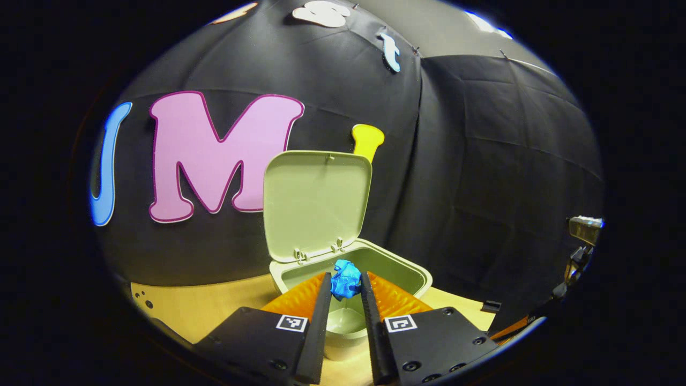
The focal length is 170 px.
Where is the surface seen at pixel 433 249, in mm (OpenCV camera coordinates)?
(472, 310, 777)

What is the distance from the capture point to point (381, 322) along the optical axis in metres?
0.062

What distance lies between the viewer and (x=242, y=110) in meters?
0.270

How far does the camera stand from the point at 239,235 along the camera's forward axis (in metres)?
0.365

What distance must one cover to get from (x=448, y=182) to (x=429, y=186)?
109 millimetres

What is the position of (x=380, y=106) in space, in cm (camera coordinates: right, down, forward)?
(13.8, -38.4, 54.9)

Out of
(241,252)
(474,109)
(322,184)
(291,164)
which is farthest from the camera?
(474,109)

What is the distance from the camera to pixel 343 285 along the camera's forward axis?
12.0 cm

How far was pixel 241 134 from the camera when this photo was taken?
290mm

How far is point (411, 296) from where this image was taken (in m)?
0.087

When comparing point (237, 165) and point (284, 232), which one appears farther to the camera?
point (237, 165)

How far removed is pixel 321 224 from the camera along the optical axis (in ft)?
0.899

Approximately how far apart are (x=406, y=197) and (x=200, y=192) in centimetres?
83.4

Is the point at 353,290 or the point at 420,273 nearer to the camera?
the point at 353,290

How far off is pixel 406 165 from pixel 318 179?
0.624 m

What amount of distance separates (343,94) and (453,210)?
739 millimetres

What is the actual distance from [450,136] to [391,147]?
1.242 feet

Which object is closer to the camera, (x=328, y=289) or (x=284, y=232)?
(x=328, y=289)

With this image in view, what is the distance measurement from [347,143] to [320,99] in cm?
17.0

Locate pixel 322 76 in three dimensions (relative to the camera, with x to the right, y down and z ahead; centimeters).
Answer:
(-5.9, -37.5, 35.8)

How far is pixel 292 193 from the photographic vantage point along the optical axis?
0.228m

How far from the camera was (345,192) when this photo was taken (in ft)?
0.928

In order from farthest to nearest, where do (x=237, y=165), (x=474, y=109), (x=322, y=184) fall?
(x=474, y=109) > (x=237, y=165) > (x=322, y=184)
